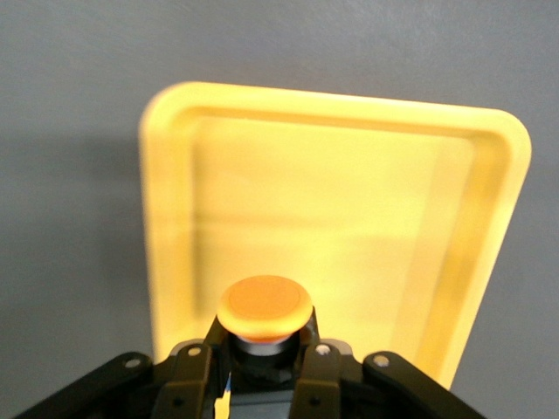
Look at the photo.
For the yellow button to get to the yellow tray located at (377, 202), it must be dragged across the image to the right.
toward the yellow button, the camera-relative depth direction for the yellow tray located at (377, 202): closer
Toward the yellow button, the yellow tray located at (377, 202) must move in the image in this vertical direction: down.
